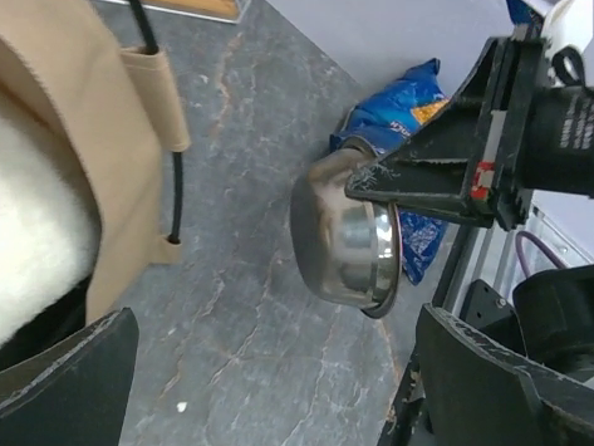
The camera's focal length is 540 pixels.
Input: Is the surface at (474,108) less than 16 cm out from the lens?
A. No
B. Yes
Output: A. No
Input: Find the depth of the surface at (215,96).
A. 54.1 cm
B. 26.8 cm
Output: A. 54.1 cm
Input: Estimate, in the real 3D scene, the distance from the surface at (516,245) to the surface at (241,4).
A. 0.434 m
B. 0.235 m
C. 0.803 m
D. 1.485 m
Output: A. 0.434 m
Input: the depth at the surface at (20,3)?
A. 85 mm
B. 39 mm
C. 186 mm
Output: C. 186 mm
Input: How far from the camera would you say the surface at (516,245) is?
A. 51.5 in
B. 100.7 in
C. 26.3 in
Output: C. 26.3 in
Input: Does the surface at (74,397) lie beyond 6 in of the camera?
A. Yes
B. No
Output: B. No
